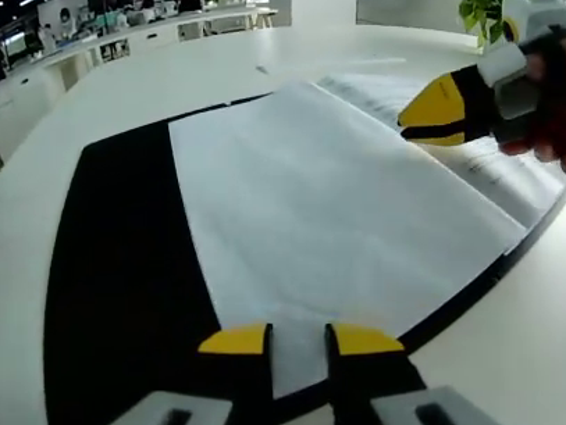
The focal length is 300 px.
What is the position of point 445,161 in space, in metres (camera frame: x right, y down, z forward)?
(0.127, -0.038, 0.201)

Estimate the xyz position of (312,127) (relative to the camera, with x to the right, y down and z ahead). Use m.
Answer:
(0.027, -0.078, 0.260)

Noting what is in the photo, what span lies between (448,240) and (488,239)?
2.9 cm

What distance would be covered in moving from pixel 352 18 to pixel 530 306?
3276 millimetres

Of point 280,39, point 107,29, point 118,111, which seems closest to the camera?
point 118,111

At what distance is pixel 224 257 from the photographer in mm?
160

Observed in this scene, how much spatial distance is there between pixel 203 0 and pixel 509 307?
197.36 inches

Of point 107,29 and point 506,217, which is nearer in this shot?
point 506,217

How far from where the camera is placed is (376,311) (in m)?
0.127

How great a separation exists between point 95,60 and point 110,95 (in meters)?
3.004

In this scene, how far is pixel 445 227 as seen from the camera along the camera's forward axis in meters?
0.157

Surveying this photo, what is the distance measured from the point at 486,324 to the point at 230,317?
5.05 inches

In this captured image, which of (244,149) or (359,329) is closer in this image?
(359,329)

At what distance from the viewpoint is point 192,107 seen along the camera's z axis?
33.6 centimetres

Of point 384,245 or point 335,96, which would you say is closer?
point 384,245

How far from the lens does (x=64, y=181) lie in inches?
9.27

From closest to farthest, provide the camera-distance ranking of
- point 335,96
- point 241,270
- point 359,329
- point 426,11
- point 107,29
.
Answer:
point 359,329
point 241,270
point 335,96
point 426,11
point 107,29

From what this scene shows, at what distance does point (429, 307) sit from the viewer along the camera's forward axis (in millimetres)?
125

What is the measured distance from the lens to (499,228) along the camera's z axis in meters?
0.149

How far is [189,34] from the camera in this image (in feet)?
11.880

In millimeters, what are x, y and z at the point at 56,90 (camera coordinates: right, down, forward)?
(-1945, -968, 1764)

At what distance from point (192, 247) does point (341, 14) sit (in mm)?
3159

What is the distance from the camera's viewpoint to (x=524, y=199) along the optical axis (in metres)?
0.163
